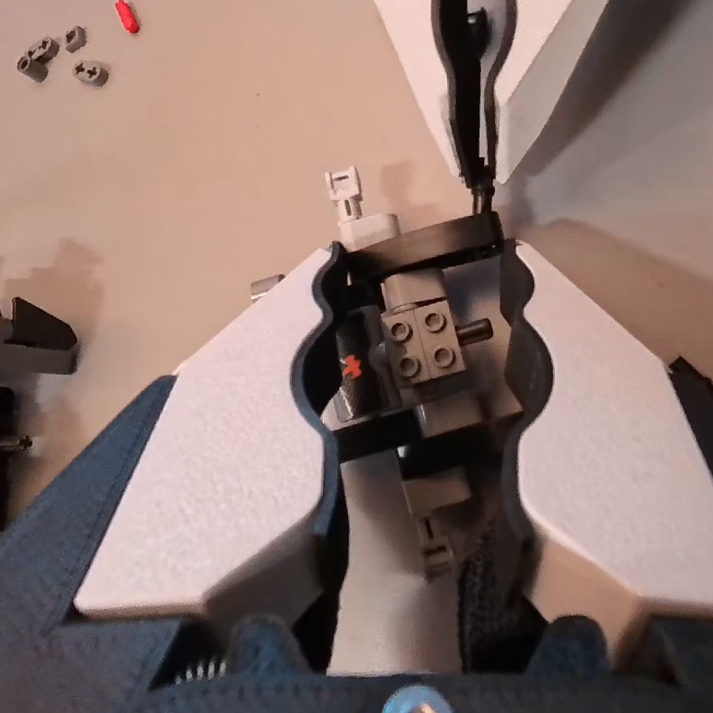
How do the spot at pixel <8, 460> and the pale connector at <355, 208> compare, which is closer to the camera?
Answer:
The pale connector at <355, 208>.
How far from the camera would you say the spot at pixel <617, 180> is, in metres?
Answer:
0.142 metres.
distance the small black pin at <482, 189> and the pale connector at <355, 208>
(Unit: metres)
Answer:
0.033 metres.
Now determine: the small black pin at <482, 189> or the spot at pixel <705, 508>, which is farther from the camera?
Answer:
The small black pin at <482, 189>.
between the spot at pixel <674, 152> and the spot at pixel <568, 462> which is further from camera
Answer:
The spot at pixel <674, 152>.
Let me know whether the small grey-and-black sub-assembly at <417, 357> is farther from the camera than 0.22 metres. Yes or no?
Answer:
No.
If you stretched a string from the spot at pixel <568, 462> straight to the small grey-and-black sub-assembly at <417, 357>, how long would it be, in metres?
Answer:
0.058 metres.
